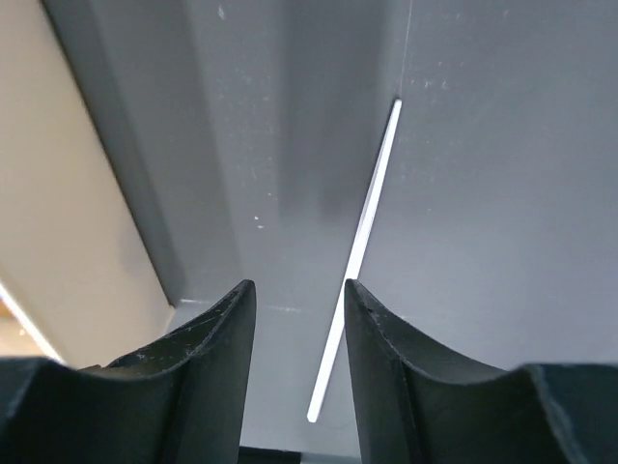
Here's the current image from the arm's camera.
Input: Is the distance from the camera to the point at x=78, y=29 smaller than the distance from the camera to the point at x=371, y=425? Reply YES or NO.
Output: NO
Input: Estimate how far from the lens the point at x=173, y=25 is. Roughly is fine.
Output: 5 inches
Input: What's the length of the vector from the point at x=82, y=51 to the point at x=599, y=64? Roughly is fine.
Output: 7 inches
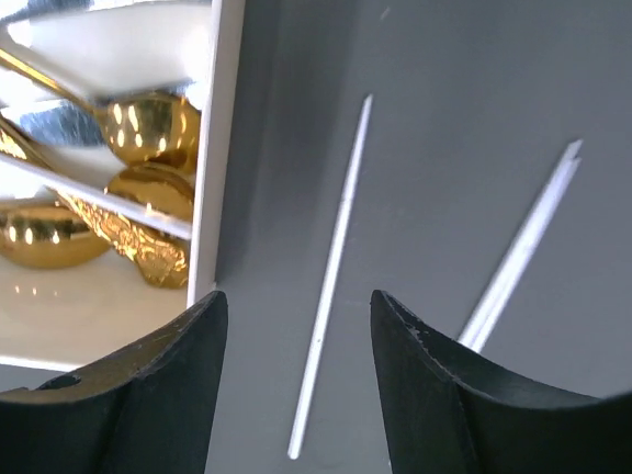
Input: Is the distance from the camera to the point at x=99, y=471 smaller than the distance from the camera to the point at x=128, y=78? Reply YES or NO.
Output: YES
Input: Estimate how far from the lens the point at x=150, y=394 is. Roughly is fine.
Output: 3 inches
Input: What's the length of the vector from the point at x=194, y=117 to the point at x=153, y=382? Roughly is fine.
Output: 6 inches
